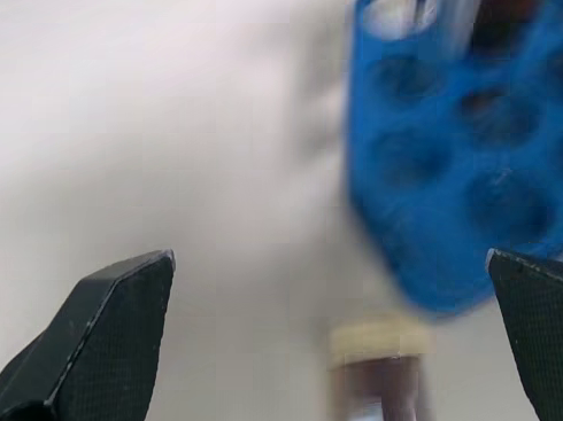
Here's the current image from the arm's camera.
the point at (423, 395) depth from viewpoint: 6.0 in
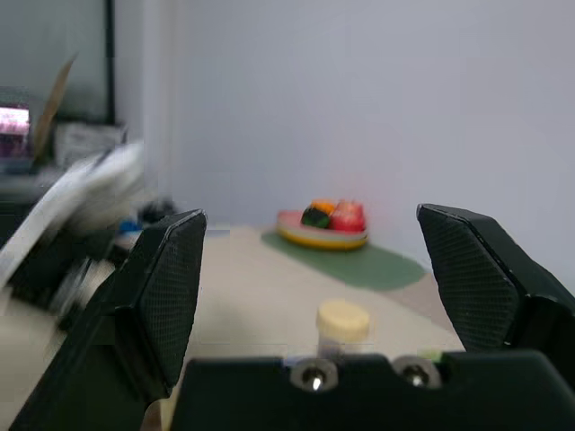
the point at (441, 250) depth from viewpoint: 3.5 in
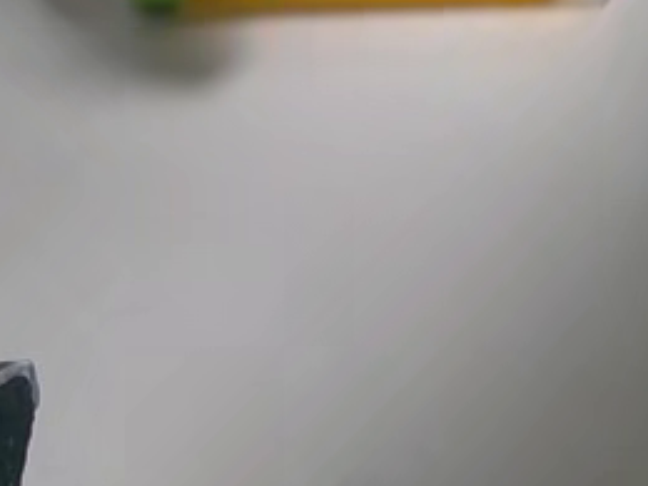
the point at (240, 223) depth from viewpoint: 7.3 in
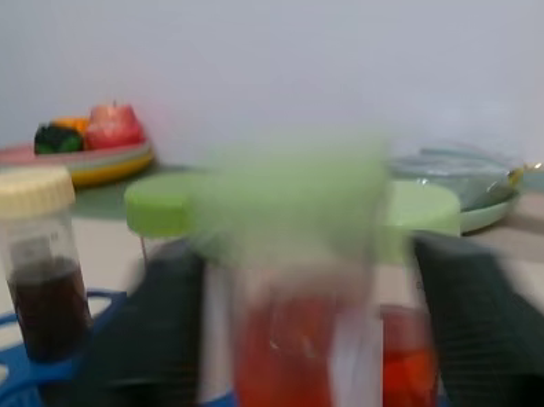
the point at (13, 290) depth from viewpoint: 8.0 in
